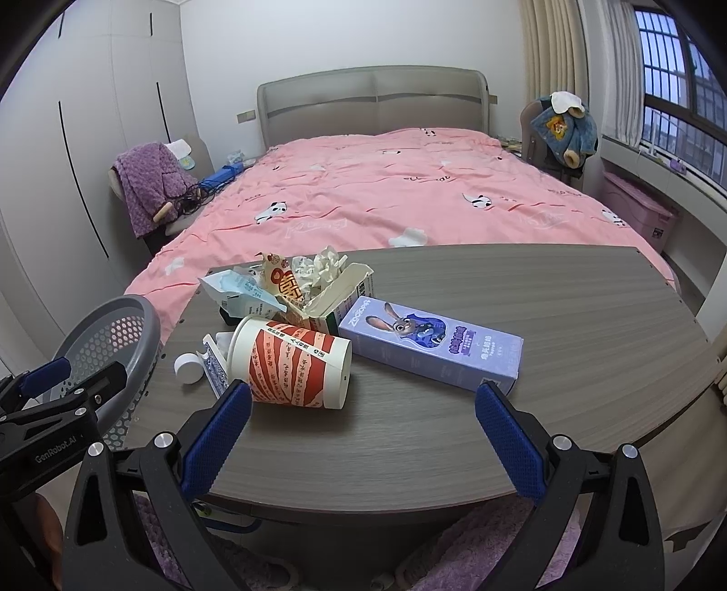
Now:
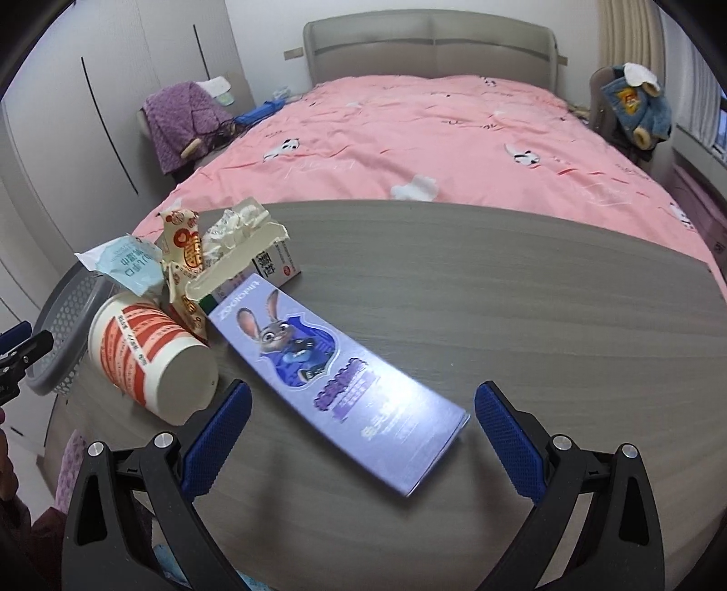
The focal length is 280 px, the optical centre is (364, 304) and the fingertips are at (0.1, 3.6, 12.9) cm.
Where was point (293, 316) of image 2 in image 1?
[409, 314]
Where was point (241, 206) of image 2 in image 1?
[325, 252]
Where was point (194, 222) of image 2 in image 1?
[286, 263]
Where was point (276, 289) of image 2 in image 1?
[386, 302]
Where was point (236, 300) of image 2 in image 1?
[359, 313]
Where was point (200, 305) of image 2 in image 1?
[326, 320]
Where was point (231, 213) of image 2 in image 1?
[311, 257]
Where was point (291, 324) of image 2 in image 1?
[411, 318]
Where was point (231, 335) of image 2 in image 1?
[369, 333]
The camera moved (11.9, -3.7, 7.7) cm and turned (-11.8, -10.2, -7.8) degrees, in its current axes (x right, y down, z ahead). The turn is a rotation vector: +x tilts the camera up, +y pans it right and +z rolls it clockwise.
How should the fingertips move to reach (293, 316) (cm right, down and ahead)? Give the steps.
Match in image 1: (409, 314)
Lens distortion: small
Without the rotation = (409, 314) rotated by (11.8, 10.2, 7.8) degrees = (465, 265)
Shift in x = 465 - 293 = 172 px
Pixels from centre = 465 - 364 = 101 px
Depth = (focal length * move right - pixels from centre * move ahead) / shift = (280 * 11.9 - 101 * 7.7) / 172 = (3332 - 777.7) / 172 = 2554.3 / 172 = 14.9 cm
Right of the camera = (x - centre x) * depth / focal length = (293 - 364) * 14.9 / 280 = -3.8 cm
Down from the camera = (y - centre y) * depth / focal length = (316 - 304) * 14.9 / 280 = 0.6 cm
From the fingertips = (right, down, depth) - fingertips = (-3.8, 0.6, 14.9) - (0.1, 3.6, 12.9) = (-3.9, -3.0, 2.0) cm
Between the fingers? no
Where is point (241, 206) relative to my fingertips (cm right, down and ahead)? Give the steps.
Match in image 1: (325, 252)
Lens distortion: too large to triangulate
Depth ≈ 20.4 cm
Right of the camera ≈ -10.1 cm
Down from the camera ≈ -8.1 cm
From the fingertips = (right, down, depth) - fingertips = (-10.1, -8.1, 20.4) - (0.1, 3.6, 12.9) = (-10.2, -11.7, 7.5) cm
Between the fingers? no
